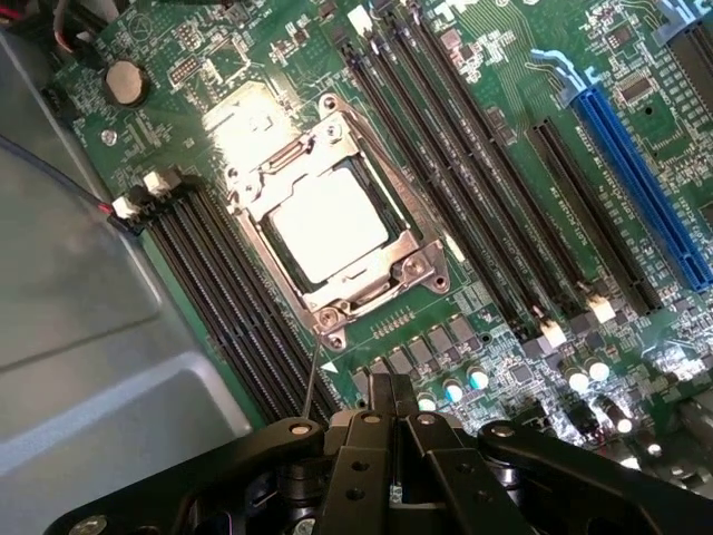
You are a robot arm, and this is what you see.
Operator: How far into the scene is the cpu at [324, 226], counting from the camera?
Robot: approx. 198 mm
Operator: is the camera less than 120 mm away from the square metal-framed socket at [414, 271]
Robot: no
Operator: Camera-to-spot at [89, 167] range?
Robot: approx. 223 mm
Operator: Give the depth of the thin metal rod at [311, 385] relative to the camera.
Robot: approx. 211 mm
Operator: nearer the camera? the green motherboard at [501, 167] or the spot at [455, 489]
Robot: the spot at [455, 489]
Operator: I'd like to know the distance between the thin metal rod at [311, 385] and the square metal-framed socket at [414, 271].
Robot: approx. 74 mm
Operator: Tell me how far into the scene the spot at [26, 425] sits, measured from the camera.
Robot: approx. 135 mm
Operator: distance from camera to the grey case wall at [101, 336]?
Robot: approx. 178 mm
